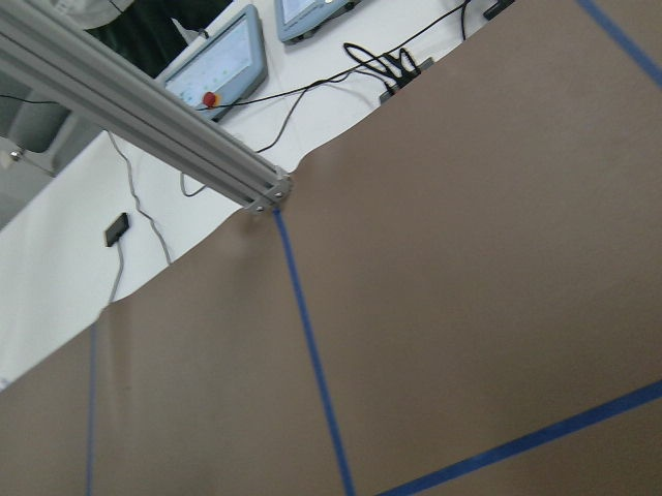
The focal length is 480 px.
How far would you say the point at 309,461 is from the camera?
1.564ft

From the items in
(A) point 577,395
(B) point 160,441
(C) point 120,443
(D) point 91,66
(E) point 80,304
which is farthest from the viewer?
(E) point 80,304

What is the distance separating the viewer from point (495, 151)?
18.59 inches

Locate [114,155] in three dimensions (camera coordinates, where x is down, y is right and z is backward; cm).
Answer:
(-23.1, -55.1, -121.2)

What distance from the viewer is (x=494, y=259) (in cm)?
43.6

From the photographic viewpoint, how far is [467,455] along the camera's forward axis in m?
0.395

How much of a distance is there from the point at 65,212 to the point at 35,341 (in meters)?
0.347

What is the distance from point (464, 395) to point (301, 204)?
30.6cm

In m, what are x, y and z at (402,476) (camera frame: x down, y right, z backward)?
(0.203, 0.063, -0.419)

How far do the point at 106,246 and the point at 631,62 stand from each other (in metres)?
1.026

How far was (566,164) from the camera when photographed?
427mm

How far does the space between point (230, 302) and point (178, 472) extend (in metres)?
0.212

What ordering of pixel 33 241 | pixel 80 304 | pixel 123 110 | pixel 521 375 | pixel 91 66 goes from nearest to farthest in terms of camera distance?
1. pixel 521 375
2. pixel 91 66
3. pixel 123 110
4. pixel 80 304
5. pixel 33 241

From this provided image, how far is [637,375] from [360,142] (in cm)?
37.3

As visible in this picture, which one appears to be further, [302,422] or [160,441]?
[160,441]

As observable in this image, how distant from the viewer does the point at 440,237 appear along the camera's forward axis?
476 millimetres

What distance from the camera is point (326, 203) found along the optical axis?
0.580 metres

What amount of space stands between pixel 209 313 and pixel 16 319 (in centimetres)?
85.9

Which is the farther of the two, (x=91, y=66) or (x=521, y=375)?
(x=91, y=66)

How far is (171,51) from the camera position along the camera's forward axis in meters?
1.419

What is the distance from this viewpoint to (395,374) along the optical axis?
45.5cm

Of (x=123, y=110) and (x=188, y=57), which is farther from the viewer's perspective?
(x=188, y=57)

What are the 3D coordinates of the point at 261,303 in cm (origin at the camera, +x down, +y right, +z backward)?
(7.0, -8.6, -58.8)
